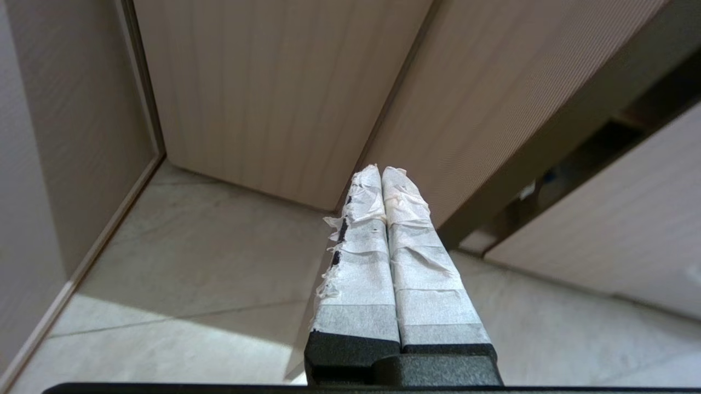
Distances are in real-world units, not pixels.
The estimated distance from pixel (94,267) to pixel (44,223) is 7.9 inches.
From the viewpoint of this photo, pixel (293,111) is 25.7 inches away.
Pixel (20,150) sits 18.7 inches from the camera.
Pixel (401,57) is at a depth of 20.7 inches.
Of pixel (44,223) and pixel (169,376), the camera is farther from pixel (169,376).
Relative to the camera, pixel (94,267) sits at a depth of 28.9 inches.
In this image, the depth of pixel (154,341) is roughly 27.3 inches.
